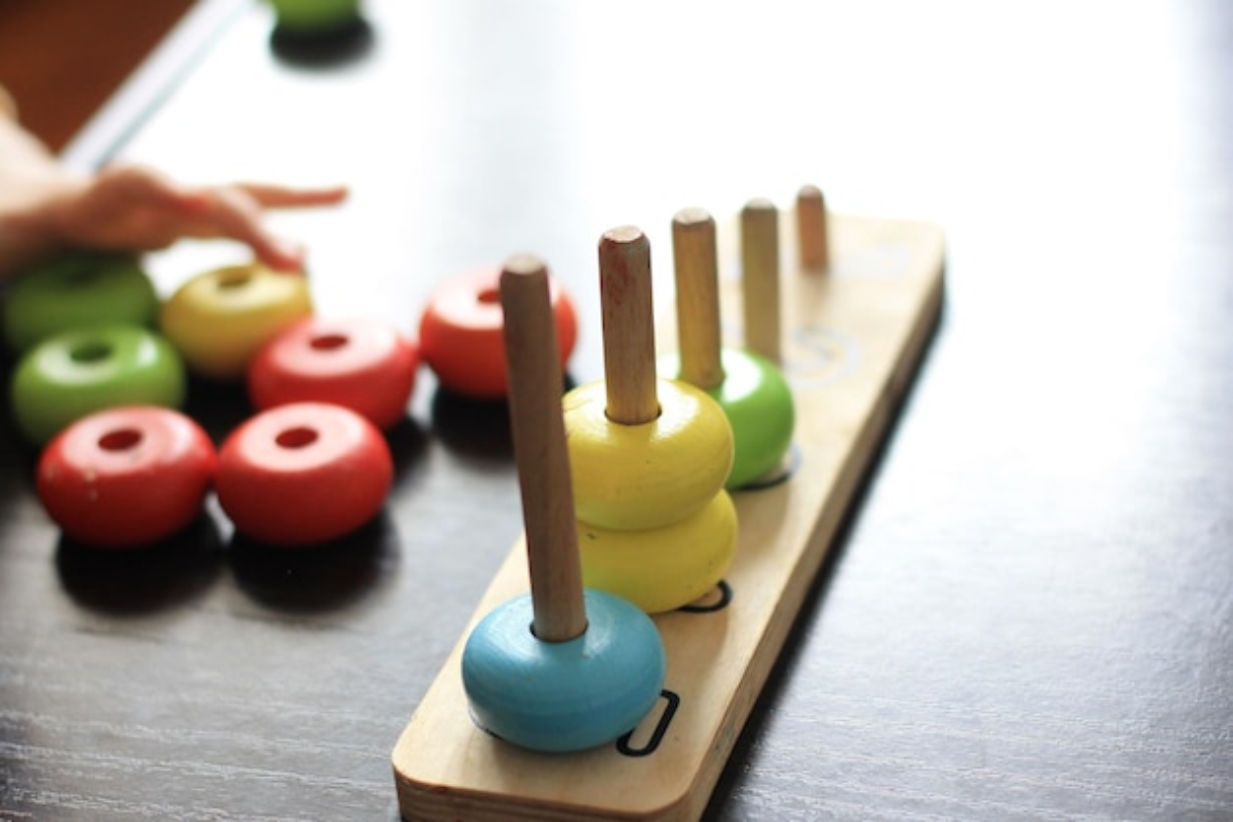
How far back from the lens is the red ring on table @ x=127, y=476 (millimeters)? 571 millimeters.
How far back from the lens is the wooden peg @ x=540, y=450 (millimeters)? 468 millimeters.
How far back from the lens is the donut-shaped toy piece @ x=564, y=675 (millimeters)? 488 millimeters.
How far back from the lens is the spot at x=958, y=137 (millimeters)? 739 millimeters.
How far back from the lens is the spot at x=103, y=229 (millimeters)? 671 millimeters.
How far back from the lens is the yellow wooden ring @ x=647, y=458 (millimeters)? 509 millimeters.
